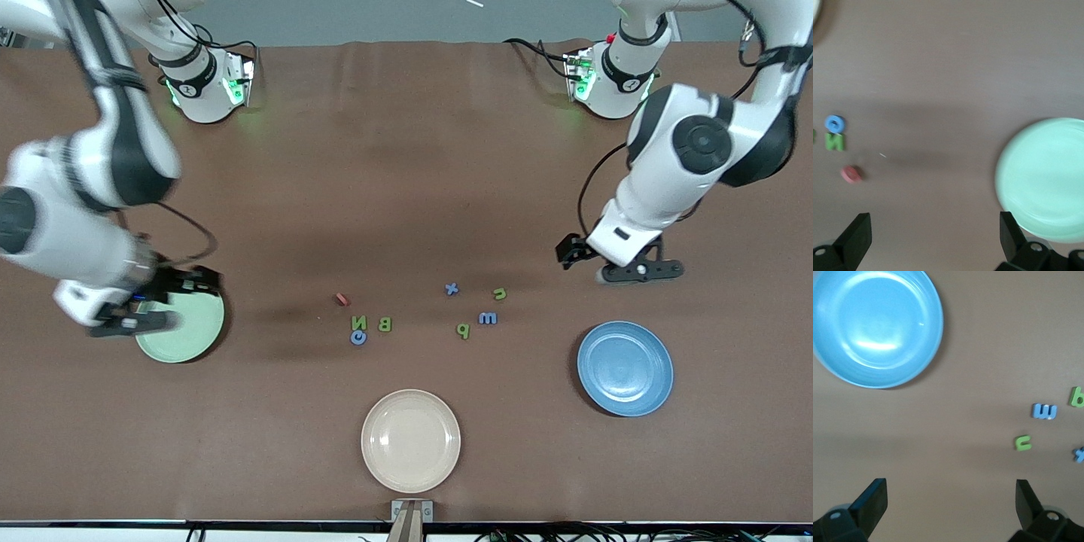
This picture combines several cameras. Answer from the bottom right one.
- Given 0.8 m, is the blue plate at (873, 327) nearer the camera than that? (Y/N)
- Y
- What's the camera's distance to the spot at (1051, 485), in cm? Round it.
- 37 cm
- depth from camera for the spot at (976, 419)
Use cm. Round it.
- 36 cm
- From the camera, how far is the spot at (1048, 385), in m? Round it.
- 0.35 m
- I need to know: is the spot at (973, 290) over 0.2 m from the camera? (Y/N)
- Y
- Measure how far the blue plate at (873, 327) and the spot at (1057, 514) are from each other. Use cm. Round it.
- 35 cm
